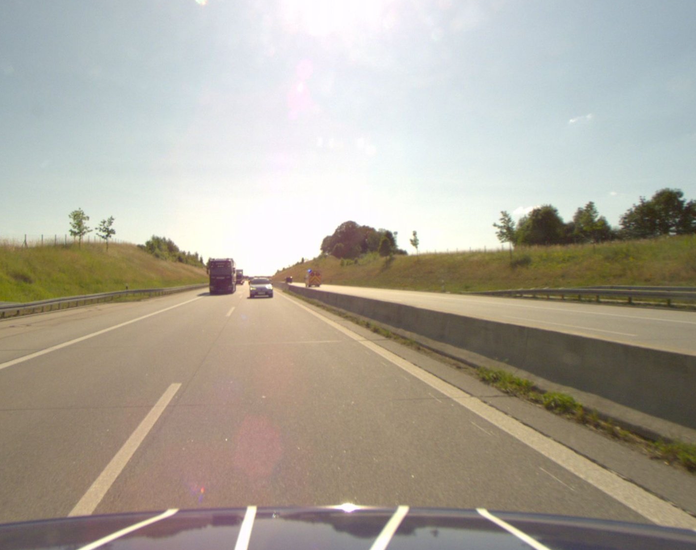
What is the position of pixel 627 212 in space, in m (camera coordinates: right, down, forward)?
(42.92, -9.85, 83.76)

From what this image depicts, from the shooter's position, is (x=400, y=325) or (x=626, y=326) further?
(x=626, y=326)

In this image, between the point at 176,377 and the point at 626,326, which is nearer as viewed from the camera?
the point at 176,377

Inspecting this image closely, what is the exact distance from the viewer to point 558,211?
261ft

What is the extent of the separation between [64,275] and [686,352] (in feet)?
112

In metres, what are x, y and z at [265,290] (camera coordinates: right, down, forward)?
(-7.21, 1.35, 36.48)

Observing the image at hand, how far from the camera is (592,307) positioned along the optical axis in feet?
79.6

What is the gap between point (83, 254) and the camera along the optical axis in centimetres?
3895

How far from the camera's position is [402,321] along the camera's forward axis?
11.7m

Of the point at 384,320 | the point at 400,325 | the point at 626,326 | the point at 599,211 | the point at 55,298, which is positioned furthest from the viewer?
the point at 599,211

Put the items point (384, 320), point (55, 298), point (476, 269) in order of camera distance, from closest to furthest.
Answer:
point (384, 320), point (55, 298), point (476, 269)

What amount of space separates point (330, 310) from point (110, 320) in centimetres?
960

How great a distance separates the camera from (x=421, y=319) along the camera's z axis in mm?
10447

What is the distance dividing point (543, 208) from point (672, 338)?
71.5m

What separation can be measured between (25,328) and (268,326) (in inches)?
368

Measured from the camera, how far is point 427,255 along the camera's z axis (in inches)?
3039

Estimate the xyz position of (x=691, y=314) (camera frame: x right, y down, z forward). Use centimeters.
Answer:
(1255, 155, 2032)

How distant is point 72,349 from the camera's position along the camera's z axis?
9917mm

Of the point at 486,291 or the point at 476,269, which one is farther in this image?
the point at 476,269

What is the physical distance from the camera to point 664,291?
22746 mm

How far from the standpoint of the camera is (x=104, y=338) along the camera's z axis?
39.0 feet

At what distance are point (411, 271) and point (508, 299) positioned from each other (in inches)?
1496

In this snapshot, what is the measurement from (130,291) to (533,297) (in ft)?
97.1
